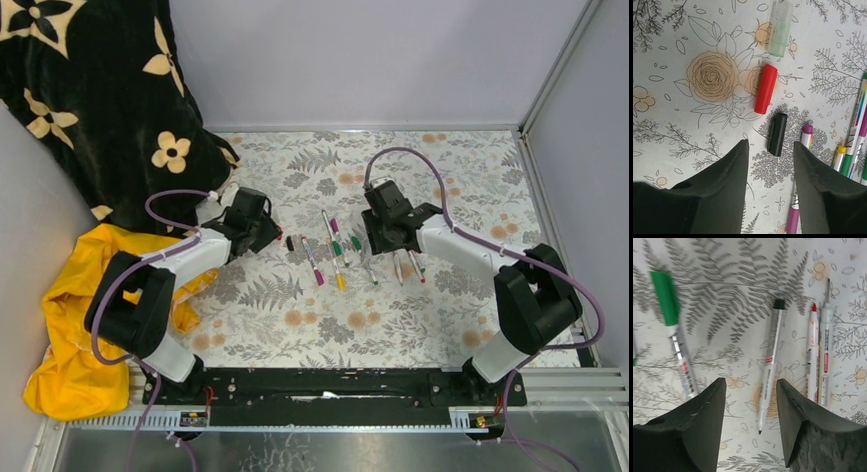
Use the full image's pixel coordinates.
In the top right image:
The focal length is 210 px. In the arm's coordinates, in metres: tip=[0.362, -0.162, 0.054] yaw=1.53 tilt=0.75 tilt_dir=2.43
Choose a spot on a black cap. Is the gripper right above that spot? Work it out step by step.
Black cap: at (777, 134)
Where the gripper would land: (746, 126)
Gap right in the image ≈ 0.027 m
Gap up in the image ≈ -0.010 m
Image right, in the arm's axes = (cos(yaw), sin(yaw)) = (cos(1.53), sin(1.53)) = (0.041, 0.999)
Image up, in the arm's axes = (-sin(yaw), cos(yaw)) = (-0.999, 0.041)
Move = gap right × image right + gap up × image up = 0.027 × (0.041, 0.999) + (-0.010) × (-0.999, 0.041) = (0.011, 0.027) m
New position = tip + move = (0.362, -0.162) + (0.011, 0.027) = (0.373, -0.135) m
Distance to move = √(0.011² + 0.027²) = 0.029 m
Lined up (within 0.02 m)? 0.029 ≥ 0.02, so no
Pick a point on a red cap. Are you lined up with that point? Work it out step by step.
Red cap: at (765, 97)
Where the gripper would land: (746, 126)
Gap right in the image ≈ 0.014 m
Gap up in the image ≈ 0.027 m
Image right, in the arm's axes = (cos(yaw), sin(yaw)) = (cos(1.53), sin(1.53)) = (0.041, 0.999)
Image up, in the arm's axes = (-sin(yaw), cos(yaw)) = (-0.999, 0.041)
Move = gap right × image right + gap up × image up = 0.014 × (0.041, 0.999) + 0.027 × (-0.999, 0.041) = (-0.026, 0.015) m
New position = tip + move = (0.362, -0.162) + (-0.026, 0.015) = (0.336, -0.147) m
Distance to move = √((-0.026)² + 0.015²) = 0.030 m
Lined up (within 0.02 m)? 0.030 ≥ 0.02, so no
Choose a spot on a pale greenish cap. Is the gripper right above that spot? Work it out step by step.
Pale greenish cap: at (780, 28)
Where the gripper would land: (746, 126)
Gap right in the image ≈ 0.031 m
Gap up in the image ≈ 0.082 m
Image right, in the arm's axes = (cos(yaw), sin(yaw)) = (cos(1.53), sin(1.53)) = (0.041, 0.999)
Image up, in the arm's axes = (-sin(yaw), cos(yaw)) = (-0.999, 0.041)
Move = gap right × image right + gap up × image up = 0.031 × (0.041, 0.999) + 0.082 × (-0.999, 0.041) = (-0.081, 0.034) m
New position = tip + move = (0.362, -0.162) + (-0.081, 0.034) = (0.281, -0.128) m
Distance to move = √((-0.081)² + 0.034²) = 0.088 m
Lined up (within 0.02 m)? 0.088 ≥ 0.02, so no
